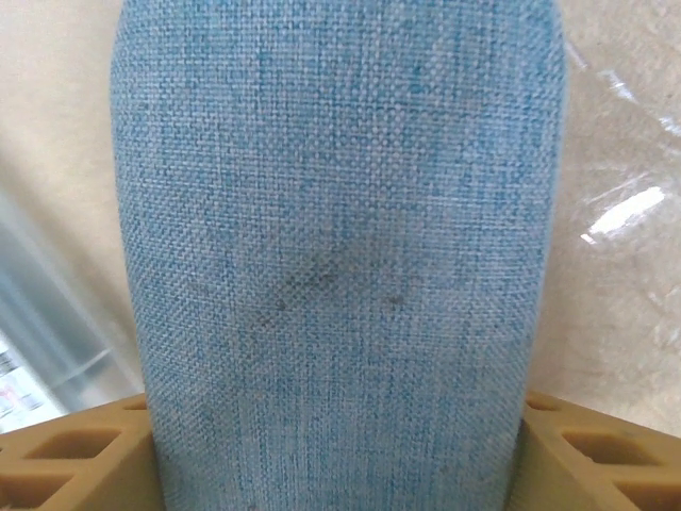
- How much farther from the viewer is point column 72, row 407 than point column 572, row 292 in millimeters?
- 29 mm.
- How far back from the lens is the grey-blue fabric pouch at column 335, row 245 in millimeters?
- 58 mm.
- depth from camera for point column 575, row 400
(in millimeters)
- 93 mm.
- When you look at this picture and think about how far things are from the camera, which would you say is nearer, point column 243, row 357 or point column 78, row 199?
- Point column 243, row 357.
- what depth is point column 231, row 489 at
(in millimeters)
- 68 mm.
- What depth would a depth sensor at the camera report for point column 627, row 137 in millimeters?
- 73 mm.
